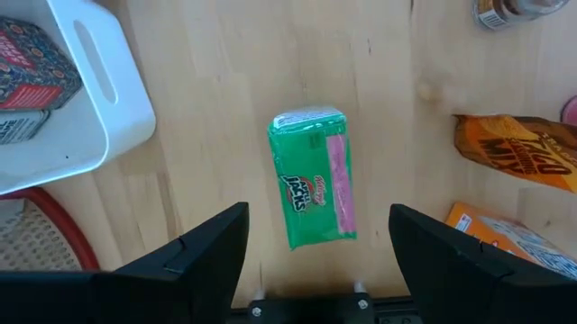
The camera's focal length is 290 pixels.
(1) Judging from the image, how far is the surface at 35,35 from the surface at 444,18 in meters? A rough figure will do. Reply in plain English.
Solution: Just about 0.34 m.
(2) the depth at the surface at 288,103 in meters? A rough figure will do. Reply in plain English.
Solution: 0.26 m or so.
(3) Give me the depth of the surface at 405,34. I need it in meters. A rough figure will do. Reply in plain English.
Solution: Roughly 0.24 m from the viewpoint.
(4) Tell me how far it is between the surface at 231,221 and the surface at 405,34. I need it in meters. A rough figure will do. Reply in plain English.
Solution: Close to 0.23 m.
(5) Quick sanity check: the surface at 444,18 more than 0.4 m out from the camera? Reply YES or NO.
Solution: NO
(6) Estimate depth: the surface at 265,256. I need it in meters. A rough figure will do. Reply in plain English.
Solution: 0.30 m or so.
